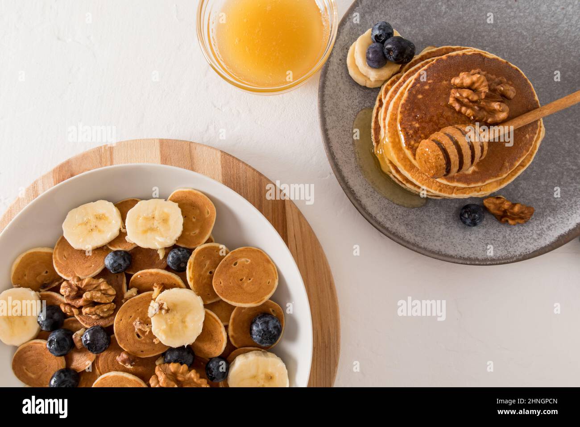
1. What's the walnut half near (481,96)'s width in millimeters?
For the walnut half near (481,96), the width is 34 mm.
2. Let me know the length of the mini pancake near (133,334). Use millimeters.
The overall length of the mini pancake near (133,334) works out to 33 mm.
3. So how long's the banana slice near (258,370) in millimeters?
In the real world, the longest dimension of the banana slice near (258,370) is about 32 mm.
